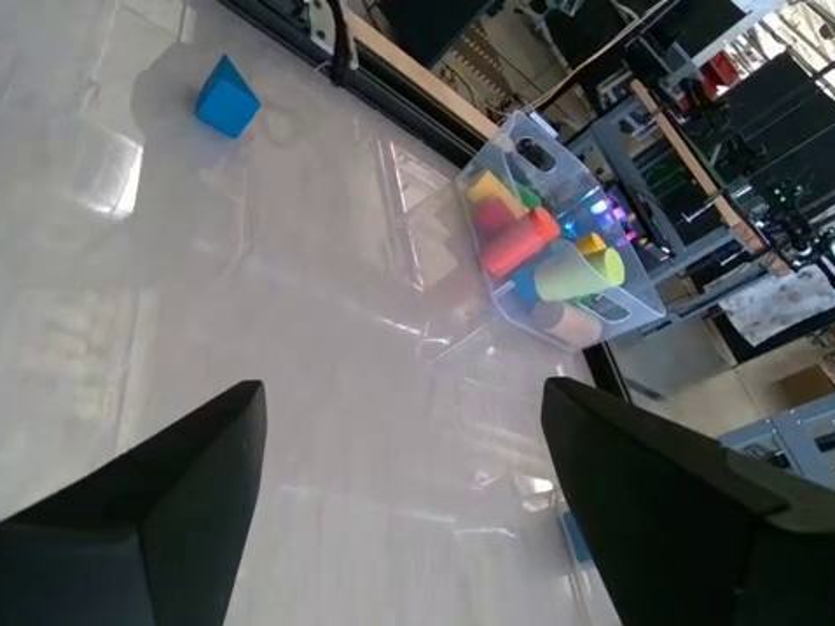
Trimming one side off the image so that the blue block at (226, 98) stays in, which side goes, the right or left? right
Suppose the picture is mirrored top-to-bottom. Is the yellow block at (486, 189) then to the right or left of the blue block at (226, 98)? right
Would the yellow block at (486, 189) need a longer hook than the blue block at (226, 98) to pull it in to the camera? yes
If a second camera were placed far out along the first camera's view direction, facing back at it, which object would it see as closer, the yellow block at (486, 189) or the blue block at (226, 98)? the yellow block
